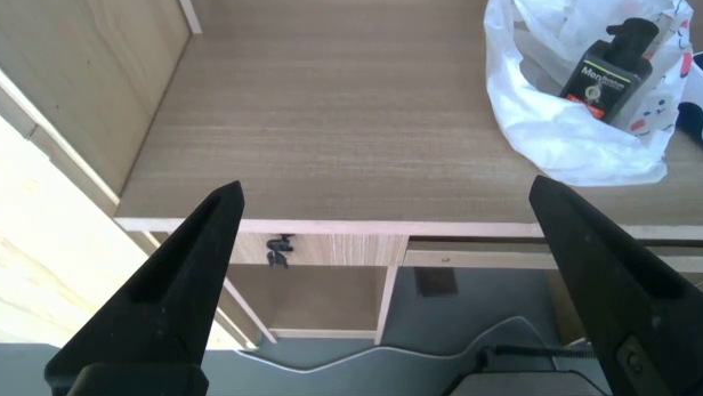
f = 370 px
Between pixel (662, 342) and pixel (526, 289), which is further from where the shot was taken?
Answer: pixel (526, 289)
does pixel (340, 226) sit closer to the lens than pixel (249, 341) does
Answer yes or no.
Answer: Yes
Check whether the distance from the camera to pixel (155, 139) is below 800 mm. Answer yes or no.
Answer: Yes
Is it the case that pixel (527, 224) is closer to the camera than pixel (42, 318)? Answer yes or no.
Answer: Yes
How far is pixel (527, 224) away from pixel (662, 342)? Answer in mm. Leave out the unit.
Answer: 327
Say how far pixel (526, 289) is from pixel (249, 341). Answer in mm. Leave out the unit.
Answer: 766
